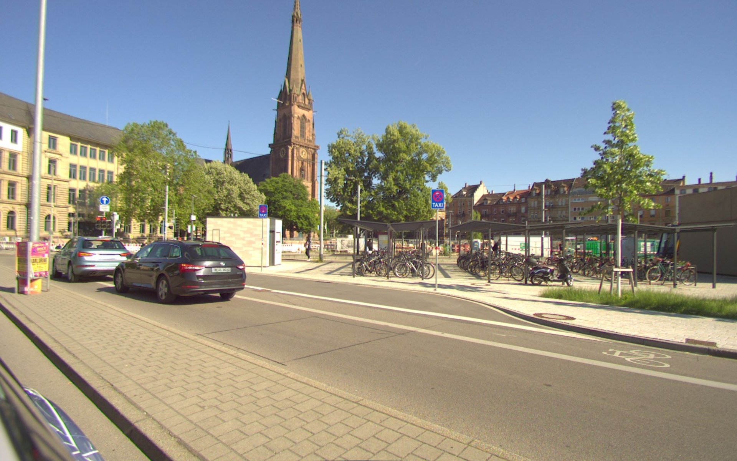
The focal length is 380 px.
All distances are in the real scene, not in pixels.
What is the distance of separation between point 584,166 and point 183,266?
462 inches

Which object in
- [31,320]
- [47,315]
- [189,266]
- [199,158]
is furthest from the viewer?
[199,158]

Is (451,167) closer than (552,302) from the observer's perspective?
No

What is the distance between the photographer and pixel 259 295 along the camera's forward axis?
11215 mm

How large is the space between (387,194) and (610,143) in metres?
47.0

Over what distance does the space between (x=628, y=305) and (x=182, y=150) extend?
6853 centimetres

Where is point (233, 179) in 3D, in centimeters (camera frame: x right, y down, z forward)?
(-2433, -905, 7208)

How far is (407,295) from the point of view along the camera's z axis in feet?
36.4

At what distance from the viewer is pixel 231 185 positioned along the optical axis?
73.4m

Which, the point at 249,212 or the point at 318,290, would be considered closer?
the point at 318,290

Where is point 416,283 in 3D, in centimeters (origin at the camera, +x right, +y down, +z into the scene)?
(215, 211, 1526)

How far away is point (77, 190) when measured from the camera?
228 ft

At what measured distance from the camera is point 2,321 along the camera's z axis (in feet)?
22.7

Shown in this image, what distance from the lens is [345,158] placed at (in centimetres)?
6932

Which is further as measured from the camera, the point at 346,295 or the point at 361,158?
the point at 361,158

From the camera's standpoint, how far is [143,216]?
65.4 meters

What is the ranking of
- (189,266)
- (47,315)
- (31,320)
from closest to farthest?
(31,320)
(47,315)
(189,266)

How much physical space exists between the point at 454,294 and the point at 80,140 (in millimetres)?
81381

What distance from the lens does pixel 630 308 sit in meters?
9.82

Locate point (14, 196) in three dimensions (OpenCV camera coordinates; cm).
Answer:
(-5602, -503, 6164)

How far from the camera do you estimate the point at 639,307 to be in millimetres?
9951

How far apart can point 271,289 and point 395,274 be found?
642 cm

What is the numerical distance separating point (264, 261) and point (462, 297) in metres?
14.1
